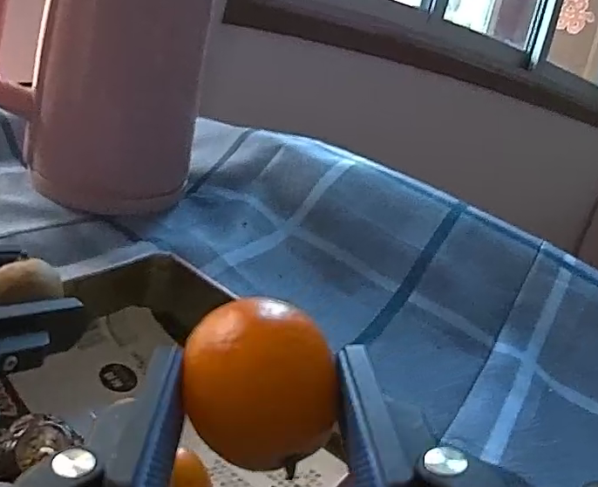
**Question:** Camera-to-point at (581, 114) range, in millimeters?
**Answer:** The point at (581, 114) is at a depth of 1851 mm.

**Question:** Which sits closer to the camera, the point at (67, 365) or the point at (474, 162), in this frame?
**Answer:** For the point at (67, 365) versus the point at (474, 162), closer to the camera is the point at (67, 365).

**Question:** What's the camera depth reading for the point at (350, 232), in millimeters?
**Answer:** From the lens, the point at (350, 232) is about 410 mm away.

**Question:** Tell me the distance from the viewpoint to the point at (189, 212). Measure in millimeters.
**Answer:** The range from the camera to the point at (189, 212) is 422 mm.

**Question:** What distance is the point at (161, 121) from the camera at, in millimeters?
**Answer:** Judging by eye, the point at (161, 121) is 382 mm from the camera.

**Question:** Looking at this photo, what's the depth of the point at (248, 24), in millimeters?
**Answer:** The point at (248, 24) has a depth from the camera of 1118 mm.

